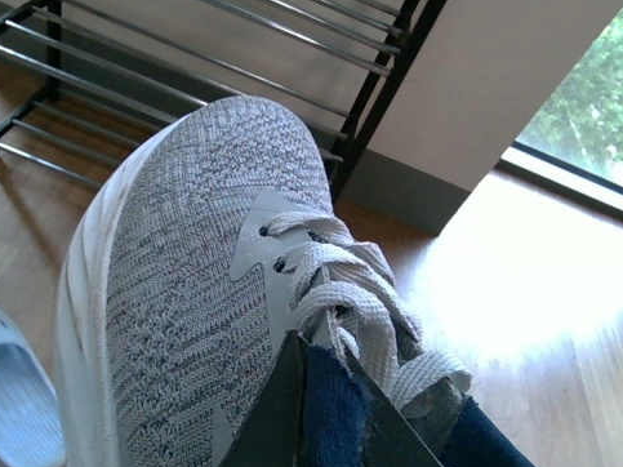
camera range to pixel <288, 400>:
76 millimeters
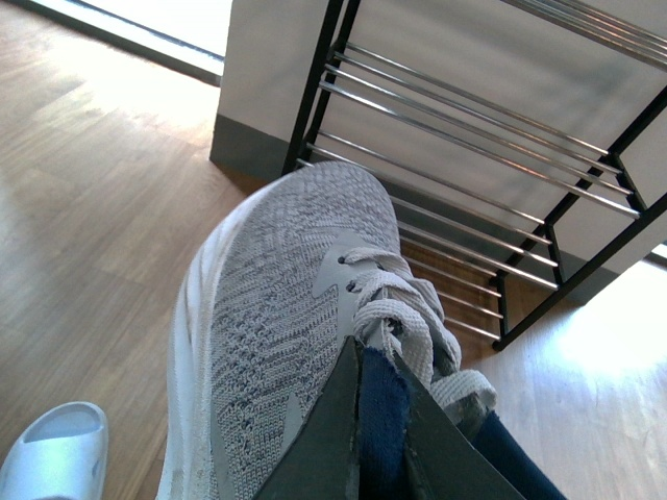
camera range to pixel <35, 321>:
579 millimeters
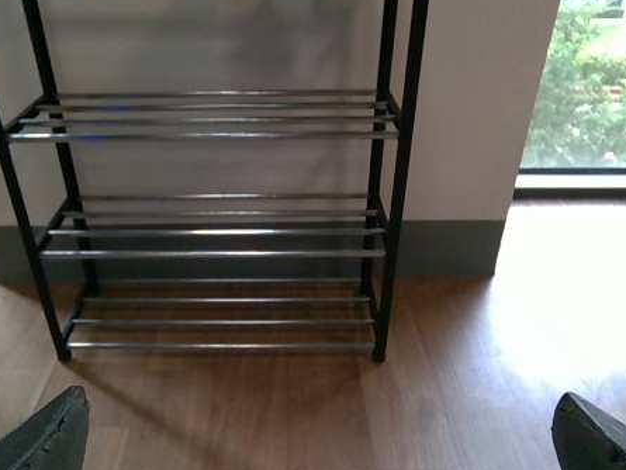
camera range to pixel <601, 349>:
916 millimeters
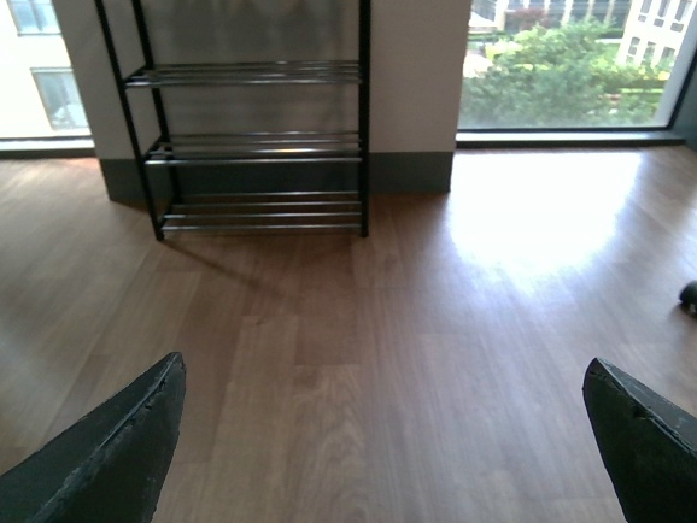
camera range to pixel <463, 460>:
654 millimeters
